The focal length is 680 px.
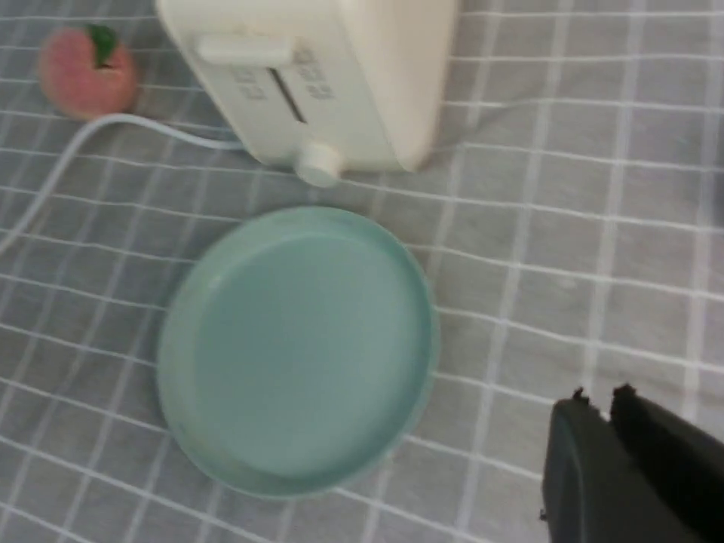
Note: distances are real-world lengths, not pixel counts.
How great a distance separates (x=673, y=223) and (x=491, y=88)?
0.534 ft

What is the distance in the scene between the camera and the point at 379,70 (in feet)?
1.267

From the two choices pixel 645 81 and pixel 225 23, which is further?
pixel 645 81

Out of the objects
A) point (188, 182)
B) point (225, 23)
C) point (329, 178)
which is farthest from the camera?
point (188, 182)

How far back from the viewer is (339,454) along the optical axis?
1.316 ft

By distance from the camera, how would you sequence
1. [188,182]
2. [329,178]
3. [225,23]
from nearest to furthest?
1. [225,23]
2. [329,178]
3. [188,182]

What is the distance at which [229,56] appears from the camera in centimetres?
36.9

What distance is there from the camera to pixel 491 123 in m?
0.487

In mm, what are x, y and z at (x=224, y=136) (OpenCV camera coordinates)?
(-113, -111, 559)

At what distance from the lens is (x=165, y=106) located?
59.6cm

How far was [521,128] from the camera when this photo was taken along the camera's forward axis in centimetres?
47.7

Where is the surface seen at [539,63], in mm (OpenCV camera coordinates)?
(126, -148, 499)

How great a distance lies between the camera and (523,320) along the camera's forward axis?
413 mm

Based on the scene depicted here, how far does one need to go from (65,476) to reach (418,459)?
0.244 meters

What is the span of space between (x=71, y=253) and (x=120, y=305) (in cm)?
7.7

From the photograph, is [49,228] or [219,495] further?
[49,228]

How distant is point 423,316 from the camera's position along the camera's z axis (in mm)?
420

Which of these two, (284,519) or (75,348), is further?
(75,348)

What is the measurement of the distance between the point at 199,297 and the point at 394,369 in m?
0.153

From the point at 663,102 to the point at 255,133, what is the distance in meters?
0.266

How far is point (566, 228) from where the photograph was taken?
433 millimetres

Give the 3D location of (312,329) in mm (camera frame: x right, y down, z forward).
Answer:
(-32, 38, 445)

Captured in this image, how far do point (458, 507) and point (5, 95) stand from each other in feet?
1.938
